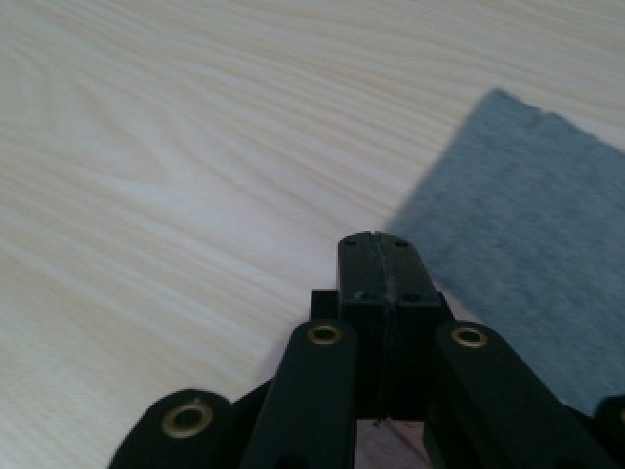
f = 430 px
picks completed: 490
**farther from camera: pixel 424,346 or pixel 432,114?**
pixel 432,114

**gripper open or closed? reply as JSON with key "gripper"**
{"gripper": "closed"}

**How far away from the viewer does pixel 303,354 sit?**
0.067 m

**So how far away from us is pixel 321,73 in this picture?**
0.193 m

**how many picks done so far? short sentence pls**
490 picks have been completed.

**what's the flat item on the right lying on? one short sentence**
It is lying on a light wood-grain surface.

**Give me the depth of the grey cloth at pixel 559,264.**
0.146 m

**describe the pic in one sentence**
A black gripper with its fingers together is seen over a pale wood-grain surface, with a grey piece of cloth at the right.

